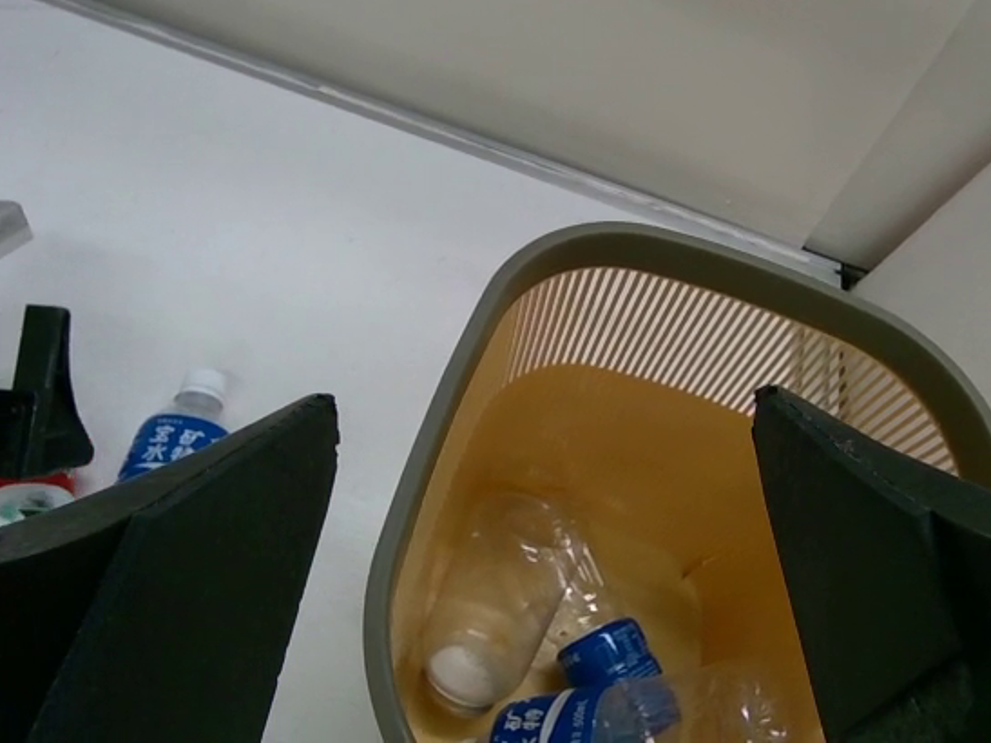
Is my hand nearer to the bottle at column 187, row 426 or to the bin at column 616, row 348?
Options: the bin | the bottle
the bin
